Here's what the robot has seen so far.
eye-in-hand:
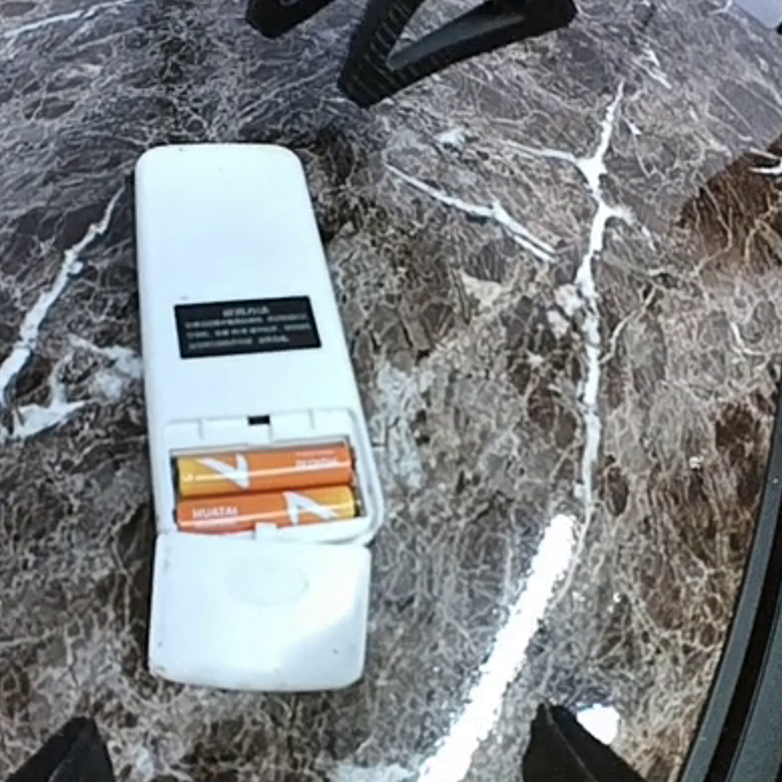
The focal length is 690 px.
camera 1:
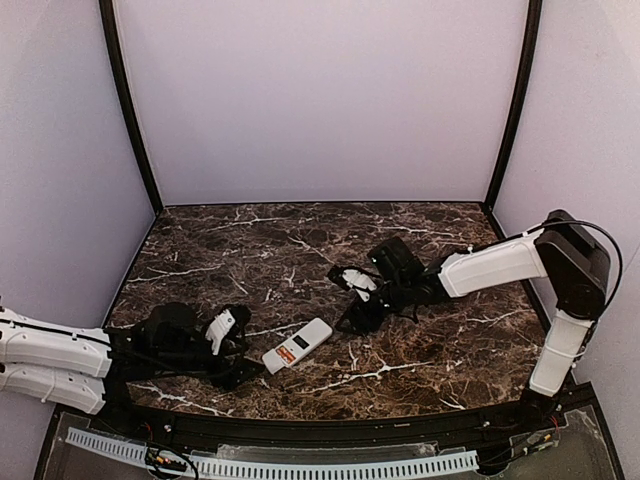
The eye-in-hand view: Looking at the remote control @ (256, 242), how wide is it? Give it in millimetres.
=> about 54 mm
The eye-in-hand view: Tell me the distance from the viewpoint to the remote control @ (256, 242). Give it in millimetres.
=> about 194 mm
